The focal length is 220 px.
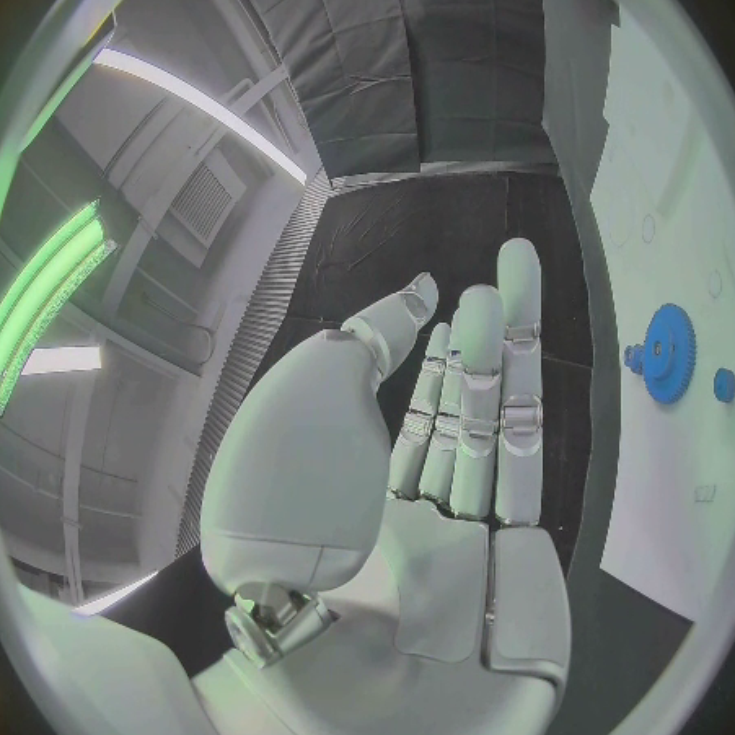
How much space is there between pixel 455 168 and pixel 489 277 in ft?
2.02

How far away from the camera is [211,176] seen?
1.51 metres

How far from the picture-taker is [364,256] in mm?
1076

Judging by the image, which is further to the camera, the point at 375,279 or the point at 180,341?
the point at 180,341

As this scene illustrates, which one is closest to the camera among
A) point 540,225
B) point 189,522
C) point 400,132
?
point 540,225

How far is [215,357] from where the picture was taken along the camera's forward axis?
158.7 centimetres

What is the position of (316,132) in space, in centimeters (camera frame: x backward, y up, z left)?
(-102.1, 111.4, 30.5)

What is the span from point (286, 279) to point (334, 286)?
1.520 ft

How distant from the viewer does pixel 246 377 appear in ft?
4.29

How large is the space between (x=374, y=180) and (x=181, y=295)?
1849mm

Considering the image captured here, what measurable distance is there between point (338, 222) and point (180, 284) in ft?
5.19

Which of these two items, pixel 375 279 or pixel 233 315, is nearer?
pixel 375 279

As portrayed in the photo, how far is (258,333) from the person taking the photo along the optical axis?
136.7 centimetres

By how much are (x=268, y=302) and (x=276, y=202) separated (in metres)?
1.02

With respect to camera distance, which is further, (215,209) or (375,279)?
(215,209)

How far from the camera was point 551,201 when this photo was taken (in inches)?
26.81

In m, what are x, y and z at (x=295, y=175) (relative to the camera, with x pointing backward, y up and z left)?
(-1.729, 1.441, 0.676)

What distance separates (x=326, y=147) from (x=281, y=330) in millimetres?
945

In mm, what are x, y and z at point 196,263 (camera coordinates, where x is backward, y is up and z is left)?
(-1662, 795, 1628)

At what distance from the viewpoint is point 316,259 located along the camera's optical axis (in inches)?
49.57

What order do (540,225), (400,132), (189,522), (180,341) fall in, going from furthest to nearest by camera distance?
(180,341) → (189,522) → (400,132) → (540,225)

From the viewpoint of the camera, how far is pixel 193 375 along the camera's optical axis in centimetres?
156.6

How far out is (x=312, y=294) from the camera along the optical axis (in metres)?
1.19
